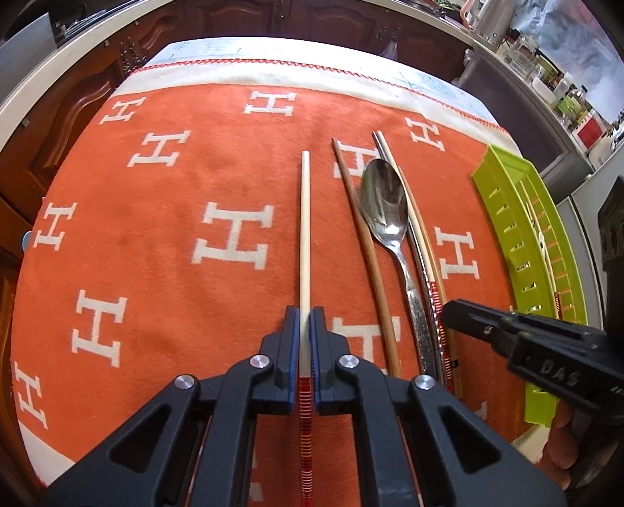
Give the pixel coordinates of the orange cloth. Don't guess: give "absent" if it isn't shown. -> (x=152, y=243)
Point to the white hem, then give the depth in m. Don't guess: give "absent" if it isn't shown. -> (x=272, y=74), 0.23 metres
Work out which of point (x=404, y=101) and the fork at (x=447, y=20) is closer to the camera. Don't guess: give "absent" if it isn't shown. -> absent
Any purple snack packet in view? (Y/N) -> N
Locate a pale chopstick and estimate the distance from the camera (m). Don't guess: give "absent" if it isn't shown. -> (x=304, y=235), 0.15 metres
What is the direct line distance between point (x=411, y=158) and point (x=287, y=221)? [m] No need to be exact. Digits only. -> 0.14
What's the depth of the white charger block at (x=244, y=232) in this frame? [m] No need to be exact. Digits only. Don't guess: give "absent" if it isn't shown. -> absent
